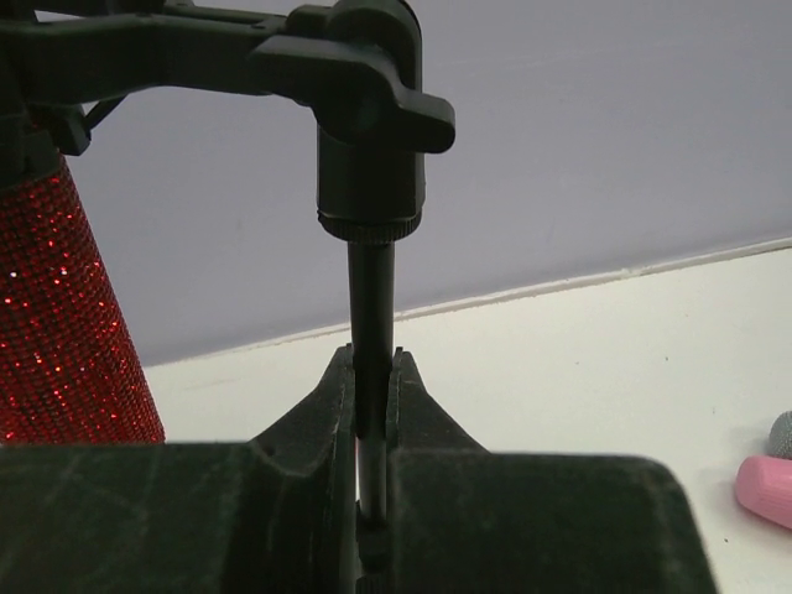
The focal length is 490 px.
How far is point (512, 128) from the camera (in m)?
0.424
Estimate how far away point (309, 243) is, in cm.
44.1
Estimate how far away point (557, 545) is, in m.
0.030
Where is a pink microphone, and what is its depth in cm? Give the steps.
Location: (762, 488)
Edge pixels: (763, 456), (763, 516)
Apparent size = 516 - 456 = 60 px
Physical size ≈ 3.9 cm
Depth = focal length × physical size / apparent size = 490 × 3.9 / 60 = 31.9 cm
